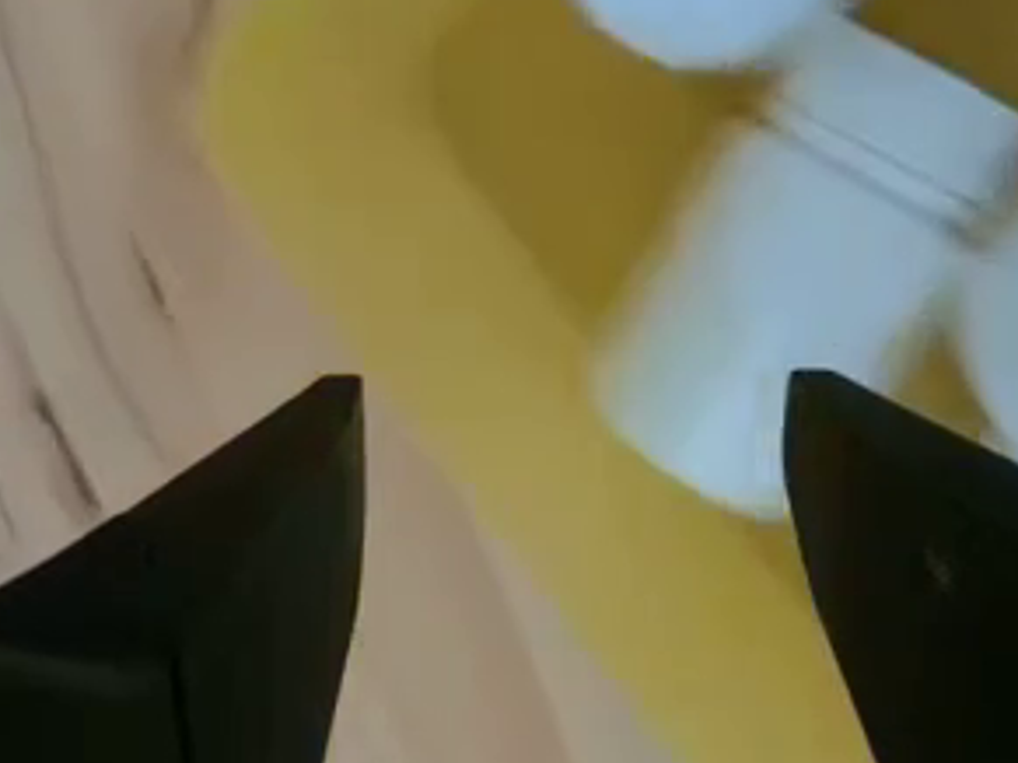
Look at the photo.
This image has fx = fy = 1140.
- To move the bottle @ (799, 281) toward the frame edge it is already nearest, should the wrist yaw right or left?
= left
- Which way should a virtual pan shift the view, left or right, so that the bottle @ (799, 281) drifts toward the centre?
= right
